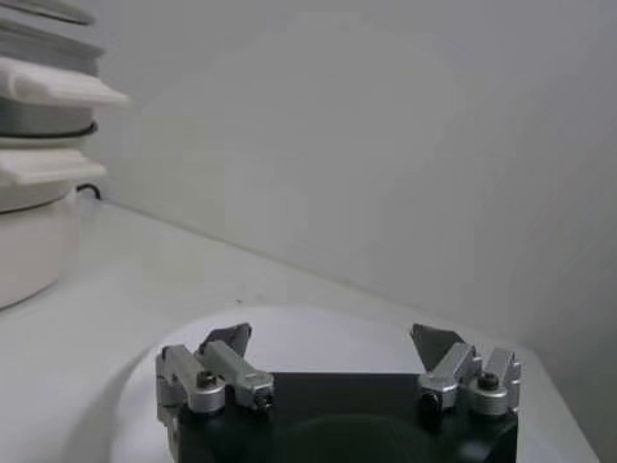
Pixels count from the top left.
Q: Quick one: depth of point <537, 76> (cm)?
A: About 48 cm
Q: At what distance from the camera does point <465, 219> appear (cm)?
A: About 54 cm
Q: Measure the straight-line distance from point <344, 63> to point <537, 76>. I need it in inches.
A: About 9 in
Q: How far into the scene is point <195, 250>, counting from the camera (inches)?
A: About 23 in
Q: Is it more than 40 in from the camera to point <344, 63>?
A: No
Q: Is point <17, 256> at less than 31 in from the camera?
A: Yes
